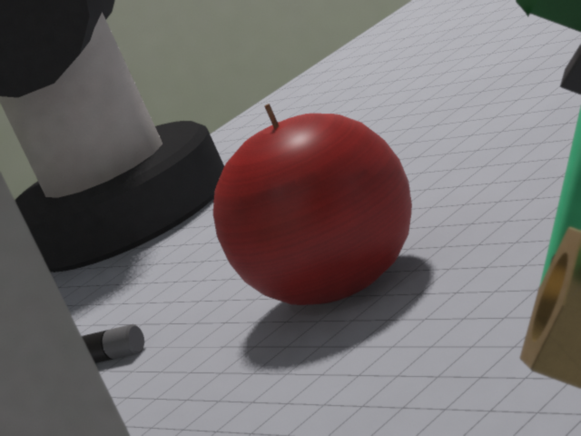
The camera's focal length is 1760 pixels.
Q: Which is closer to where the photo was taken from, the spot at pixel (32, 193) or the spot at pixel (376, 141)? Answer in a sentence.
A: It looks like the spot at pixel (376, 141) is nearer.
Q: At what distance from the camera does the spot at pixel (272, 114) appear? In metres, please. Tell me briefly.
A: Somewhere near 0.725 m.
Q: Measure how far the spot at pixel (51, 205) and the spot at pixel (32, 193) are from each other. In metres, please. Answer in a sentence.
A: It comes to 0.053 m.
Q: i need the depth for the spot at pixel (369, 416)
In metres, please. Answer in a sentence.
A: It's about 0.617 m away.
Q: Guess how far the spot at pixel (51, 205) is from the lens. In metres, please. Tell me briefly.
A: Maybe 0.959 m.
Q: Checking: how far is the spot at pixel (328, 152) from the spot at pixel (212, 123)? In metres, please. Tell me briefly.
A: Around 3.006 m, point to point.
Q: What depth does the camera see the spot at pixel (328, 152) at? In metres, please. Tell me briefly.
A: Somewhere near 0.705 m.
